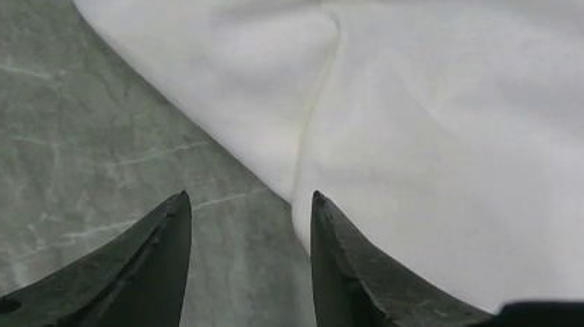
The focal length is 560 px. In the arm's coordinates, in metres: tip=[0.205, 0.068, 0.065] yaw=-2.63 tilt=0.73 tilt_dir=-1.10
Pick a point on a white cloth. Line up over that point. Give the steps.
White cloth: at (477, 66)
Where the gripper would land: (248, 174)
Offset right in the picture ≈ 0.083 m
Offset up in the picture ≈ 0.037 m
Picture right, in the arm's axes = (cos(yaw), sin(yaw)) = (cos(-2.63), sin(-2.63)) = (-0.872, -0.490)
Picture up, in the arm's axes = (-sin(yaw), cos(yaw)) = (0.490, -0.872)
Move = offset right × picture right + offset up × picture up = 0.083 × (-0.872, -0.490) + 0.037 × (0.490, -0.872) = (-0.054, -0.073) m
Target = tip + move = (0.205, 0.068) + (-0.054, -0.073) = (0.151, -0.005) m
Distance to move = √((-0.054)² + (-0.073)²) = 0.091 m
Lined up to begin with (within 0.02 m)? 0.091 ≥ 0.02, so no
